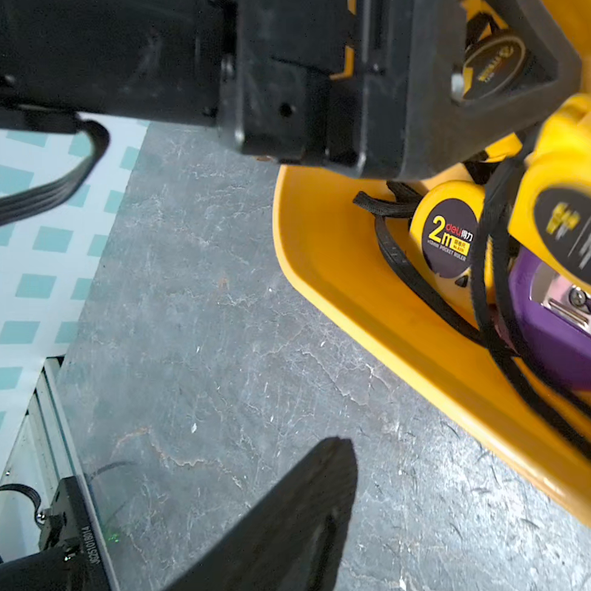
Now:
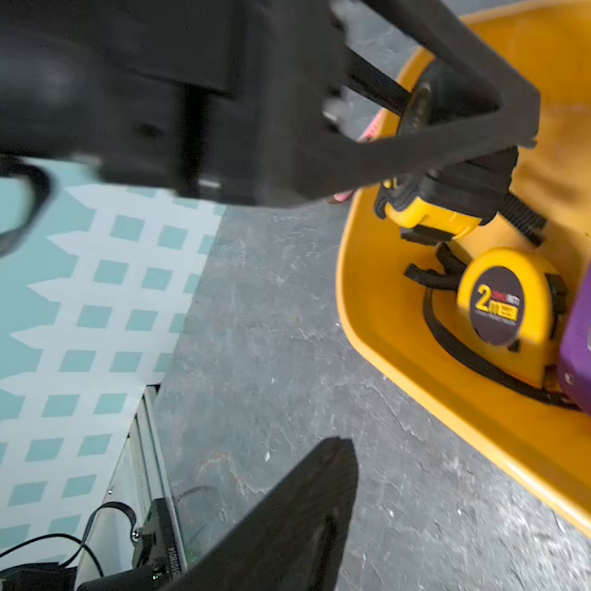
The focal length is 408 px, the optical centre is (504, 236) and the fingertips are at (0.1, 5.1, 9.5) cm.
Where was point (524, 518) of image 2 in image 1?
[463, 475]
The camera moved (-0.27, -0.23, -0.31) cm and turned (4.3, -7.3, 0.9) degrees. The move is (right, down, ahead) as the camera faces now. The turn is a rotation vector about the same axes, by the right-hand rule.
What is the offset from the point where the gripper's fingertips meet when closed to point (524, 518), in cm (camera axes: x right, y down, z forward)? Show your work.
Match in image 1: (463, 475)
Lens distortion: small
With the camera's turn undone = (463, 475) rotated by (-4.3, 7.3, -0.9) degrees = (519, 517)
Shift in x = 519 − 524 = -5 px, too small to triangulate
Depth by eye ≈ 19.4 cm
Right of the camera ≈ 0.9 cm
Down from the camera ≈ 12.6 cm
Offset = (right, down, depth) − fingertips = (0.9, 12.6, 19.4) − (0.1, 5.1, 9.5) = (0.8, 7.5, 9.9) cm
Between the fingers? no
